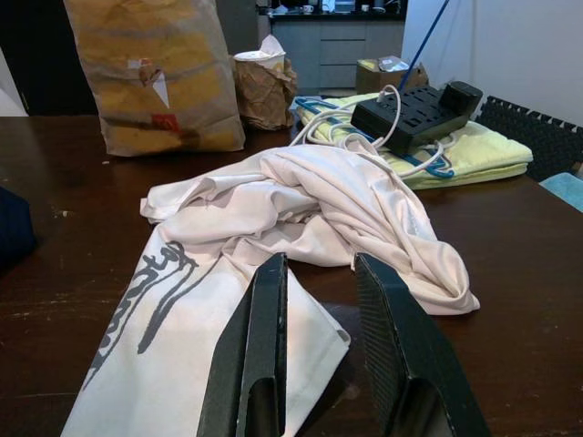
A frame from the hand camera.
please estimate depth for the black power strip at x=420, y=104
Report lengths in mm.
497 millimetres
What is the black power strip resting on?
A folded towel
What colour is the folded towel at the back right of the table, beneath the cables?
Pale yellow
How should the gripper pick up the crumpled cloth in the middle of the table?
Pinch a raised fold of the fabric and lift it slowly so it doesn't drag or snag.
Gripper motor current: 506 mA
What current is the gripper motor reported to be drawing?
The gripper motor is drawing 506 mA.
